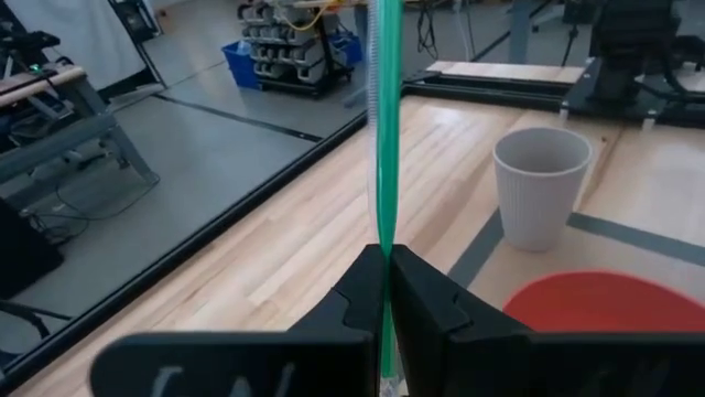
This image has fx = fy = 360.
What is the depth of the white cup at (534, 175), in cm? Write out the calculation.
Actual span ≈ 12.5 cm
Edge pixels: (509, 243), (552, 128)
Apparent span = √((552 − 509)² + (243 − 128)²) = 123 px
Distance from the camera = focal length × actual span / apparent span = 360 × 12.5 / 123 = 36.6 cm
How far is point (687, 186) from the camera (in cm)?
39.8
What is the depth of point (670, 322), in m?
0.24
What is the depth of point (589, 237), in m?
0.37
